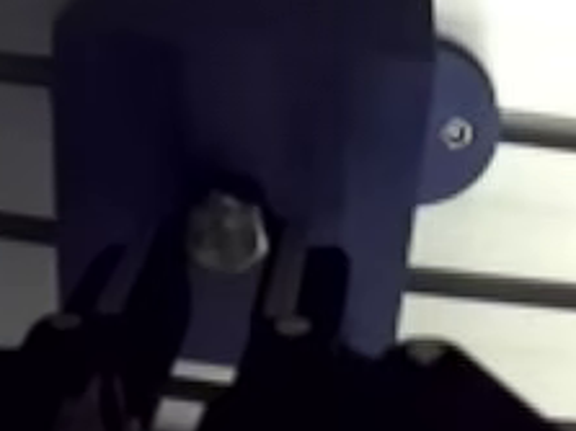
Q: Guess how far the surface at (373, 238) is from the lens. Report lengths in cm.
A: approx. 19.9 centimetres
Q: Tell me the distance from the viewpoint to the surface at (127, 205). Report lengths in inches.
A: approx. 7.9 inches
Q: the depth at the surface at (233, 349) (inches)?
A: approx. 8.4 inches
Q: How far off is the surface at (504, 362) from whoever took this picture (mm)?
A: approx. 291 millimetres
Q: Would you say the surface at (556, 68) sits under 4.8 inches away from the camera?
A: no
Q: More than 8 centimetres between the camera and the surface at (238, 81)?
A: yes
